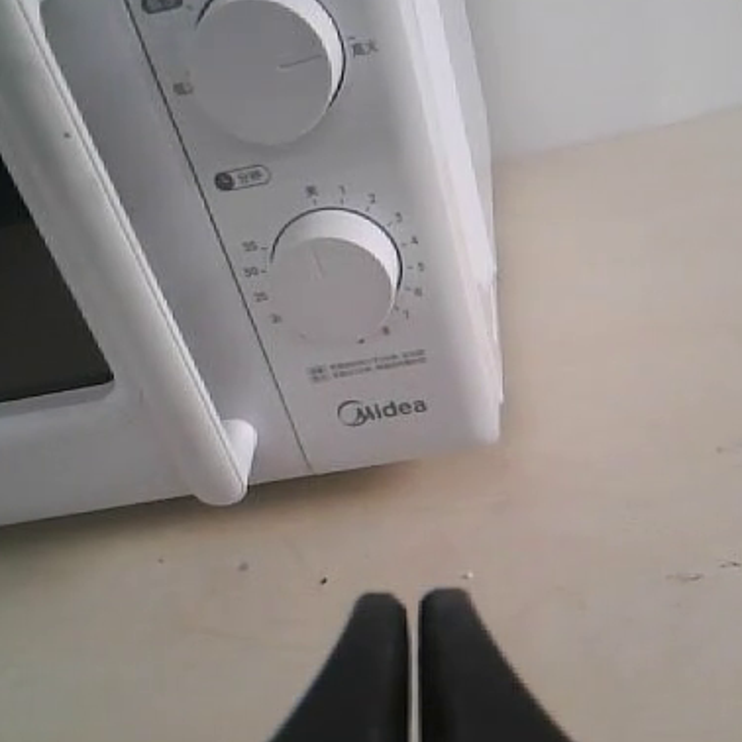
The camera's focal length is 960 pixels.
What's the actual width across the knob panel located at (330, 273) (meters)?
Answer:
About 0.044 meters, judging by the image.
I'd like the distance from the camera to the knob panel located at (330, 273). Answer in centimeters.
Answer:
That's 32.9 centimeters.
